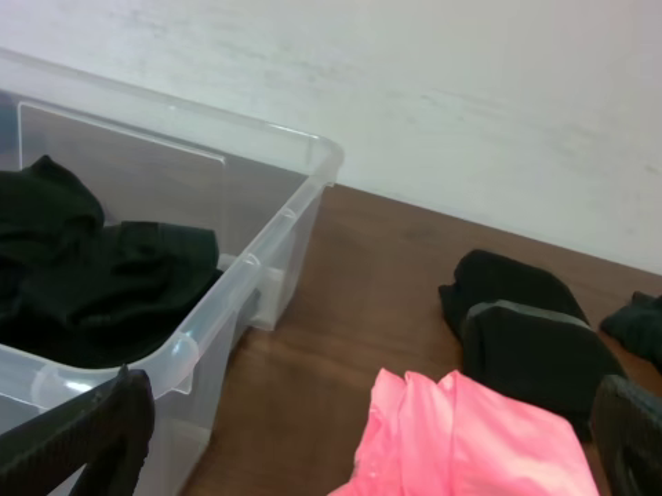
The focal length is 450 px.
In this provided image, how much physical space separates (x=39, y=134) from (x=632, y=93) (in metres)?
0.624

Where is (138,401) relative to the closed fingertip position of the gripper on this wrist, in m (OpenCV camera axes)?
(-0.047, -0.003, -0.001)

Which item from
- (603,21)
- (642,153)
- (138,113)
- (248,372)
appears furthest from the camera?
(642,153)

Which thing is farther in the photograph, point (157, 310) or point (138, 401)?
point (157, 310)

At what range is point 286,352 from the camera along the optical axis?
1.131 feet

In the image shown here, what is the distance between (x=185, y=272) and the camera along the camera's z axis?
0.281 meters

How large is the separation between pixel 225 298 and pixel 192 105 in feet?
0.792

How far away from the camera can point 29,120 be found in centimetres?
41.2

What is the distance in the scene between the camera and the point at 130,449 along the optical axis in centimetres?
9.1

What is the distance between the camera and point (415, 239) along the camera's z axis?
1.754 feet

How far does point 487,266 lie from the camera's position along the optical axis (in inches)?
15.90

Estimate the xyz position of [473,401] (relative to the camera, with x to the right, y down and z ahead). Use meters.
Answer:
(0.087, 0.094, 0.266)

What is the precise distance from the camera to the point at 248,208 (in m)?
0.390

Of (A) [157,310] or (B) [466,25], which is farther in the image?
(B) [466,25]

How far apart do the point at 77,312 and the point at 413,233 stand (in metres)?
0.385

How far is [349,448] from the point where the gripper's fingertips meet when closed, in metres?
0.209

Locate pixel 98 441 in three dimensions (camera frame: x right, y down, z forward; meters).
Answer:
(-0.040, 0.034, 0.081)

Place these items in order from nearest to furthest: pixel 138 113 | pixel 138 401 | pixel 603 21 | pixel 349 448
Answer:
pixel 138 401, pixel 349 448, pixel 138 113, pixel 603 21

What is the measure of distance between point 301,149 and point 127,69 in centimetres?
41.8

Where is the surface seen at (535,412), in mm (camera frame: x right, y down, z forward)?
(128, 103, 268)

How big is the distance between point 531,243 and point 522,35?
26.0 centimetres

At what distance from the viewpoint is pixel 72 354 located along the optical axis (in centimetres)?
23.9

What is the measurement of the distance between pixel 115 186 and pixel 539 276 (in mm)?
396

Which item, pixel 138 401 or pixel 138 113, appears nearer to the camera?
pixel 138 401

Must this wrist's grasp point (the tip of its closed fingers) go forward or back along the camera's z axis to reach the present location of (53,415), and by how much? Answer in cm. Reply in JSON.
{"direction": "back", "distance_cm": 1.9}

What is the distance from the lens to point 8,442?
0.067 m

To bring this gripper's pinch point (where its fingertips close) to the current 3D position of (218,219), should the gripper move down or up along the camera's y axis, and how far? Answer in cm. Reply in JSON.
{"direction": "up", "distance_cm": 5.9}
